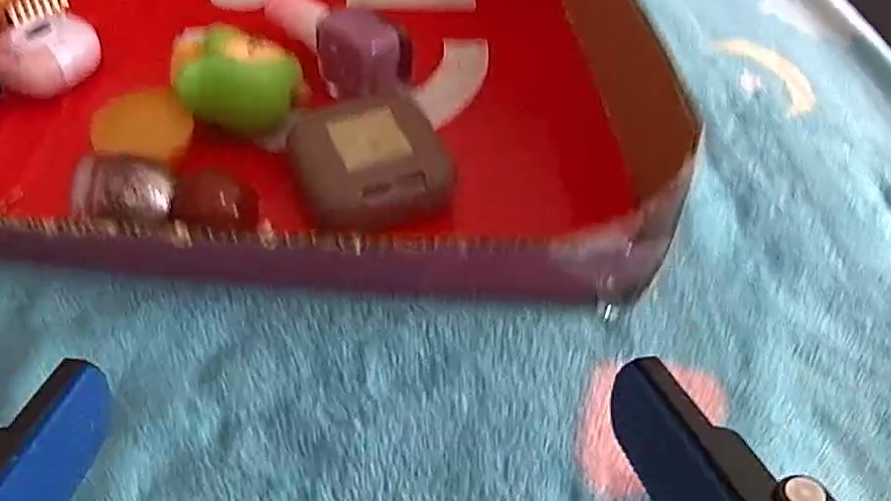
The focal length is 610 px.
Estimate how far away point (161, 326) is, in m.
0.17
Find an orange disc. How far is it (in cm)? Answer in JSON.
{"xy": [141, 124], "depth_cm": 20.3}
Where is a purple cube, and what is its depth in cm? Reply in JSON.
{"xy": [357, 44], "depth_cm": 21.0}
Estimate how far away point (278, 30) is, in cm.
27.7
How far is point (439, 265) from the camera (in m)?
0.15
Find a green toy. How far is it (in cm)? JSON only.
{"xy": [229, 84], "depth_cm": 19.9}
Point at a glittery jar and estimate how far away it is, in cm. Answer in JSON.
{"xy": [125, 186], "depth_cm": 17.3}
